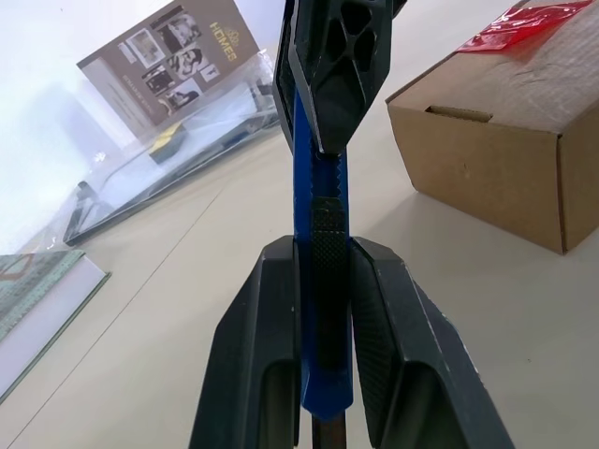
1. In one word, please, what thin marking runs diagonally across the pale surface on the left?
Line
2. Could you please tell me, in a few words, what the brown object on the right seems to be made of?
Corrugated cardboard
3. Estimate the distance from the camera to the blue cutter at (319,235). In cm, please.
Around 9.0 cm
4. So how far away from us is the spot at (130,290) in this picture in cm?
Around 30.1 cm
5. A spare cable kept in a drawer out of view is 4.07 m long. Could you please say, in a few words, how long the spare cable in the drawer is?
4.07 m
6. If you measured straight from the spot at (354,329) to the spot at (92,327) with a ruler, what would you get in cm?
Around 27.2 cm
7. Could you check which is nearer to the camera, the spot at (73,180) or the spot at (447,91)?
The spot at (447,91)
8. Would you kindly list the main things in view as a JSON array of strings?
["blue and black cutter", "black gripper fingers", "cardboard box", "shiny red plastic", "brown printed sheet", "clear plastic packaging", "pale tabletop"]
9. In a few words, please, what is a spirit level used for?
Checking if surfaces are level
